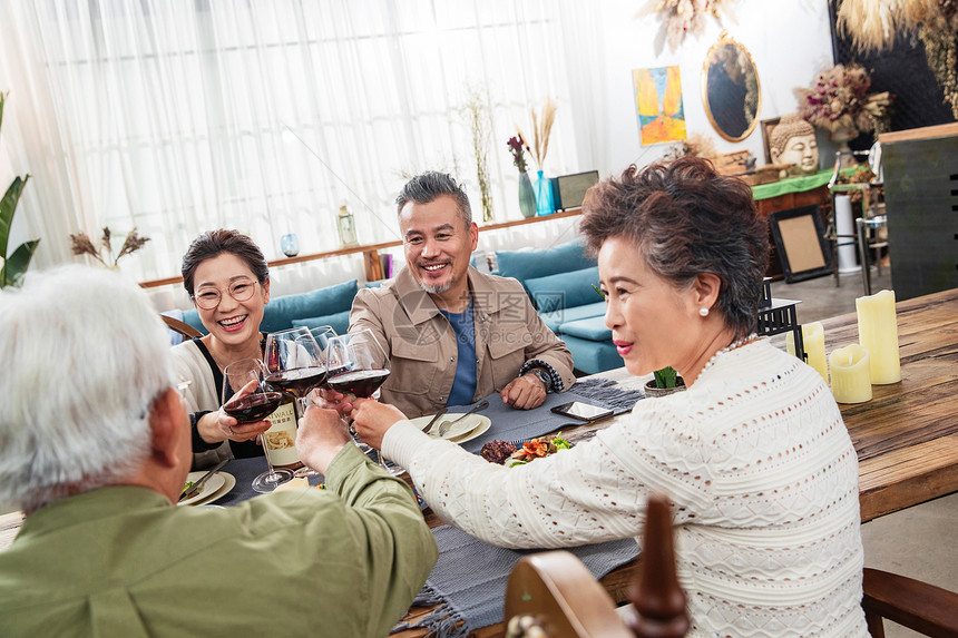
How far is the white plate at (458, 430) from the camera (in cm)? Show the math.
Opposite edges: (410, 422), (491, 422)
Real size: about 19.7 cm
Size in pixels = 491 - 410 = 81 px
Focal length: about 740 px
Distance = focal length * real size / size in pixels = 740 * 19.7 / 81 = 180.0 cm
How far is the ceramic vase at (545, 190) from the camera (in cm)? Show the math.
Opposite edges: (543, 170), (546, 215)
Real size: about 37.5 cm
Size in pixels = sqrt((546 - 543)^2 + (215 - 170)^2) = 45 px
Distance = focal length * real size / size in pixels = 740 * 37.5 / 45 = 616.7 cm
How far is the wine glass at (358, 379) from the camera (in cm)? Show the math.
Opposite edges: (370, 329), (380, 465)
Real size: about 26.2 cm
Size in pixels = sqrt((380 - 370)^2 + (465 - 329)^2) = 136 px
Distance = focal length * real size / size in pixels = 740 * 26.2 / 136 = 142.6 cm
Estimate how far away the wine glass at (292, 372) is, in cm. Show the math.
Opposite edges: (297, 328), (297, 406)
Real size: about 15.2 cm
Size in pixels = 406 - 328 = 78 px
Distance = focal length * real size / size in pixels = 740 * 15.2 / 78 = 144.2 cm
